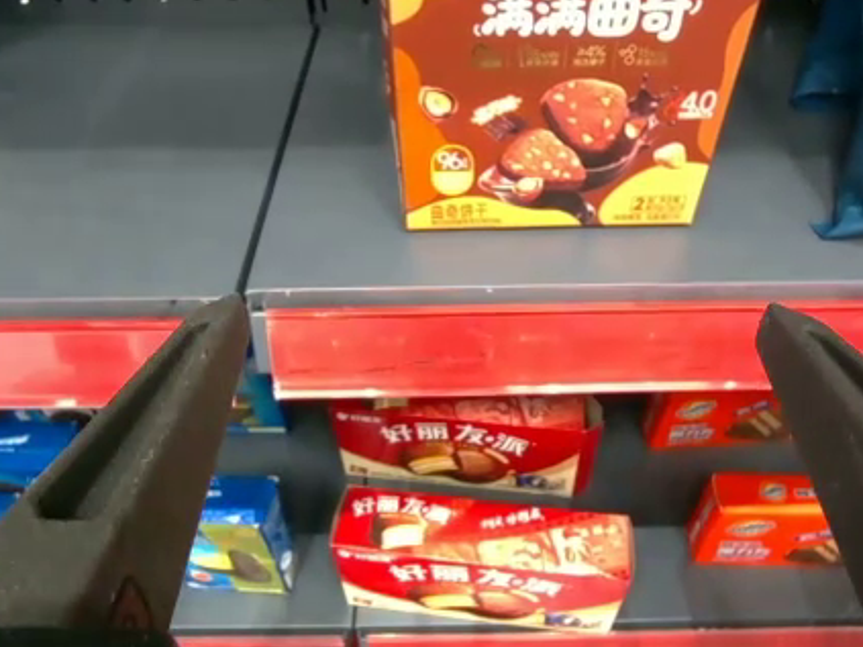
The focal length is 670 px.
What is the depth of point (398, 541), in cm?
52.7
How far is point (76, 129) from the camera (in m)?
0.39
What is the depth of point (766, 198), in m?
0.33
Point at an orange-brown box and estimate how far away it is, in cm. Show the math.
Pixel: (566, 72)
Opposite edges: (392, 102), (729, 102)
Apparent size = 729 - 392 = 337 px
Physical size: about 13.5 cm
Distance from the camera = focal length * physical size / apparent size = 670 * 13.5 / 337 = 26.8 cm
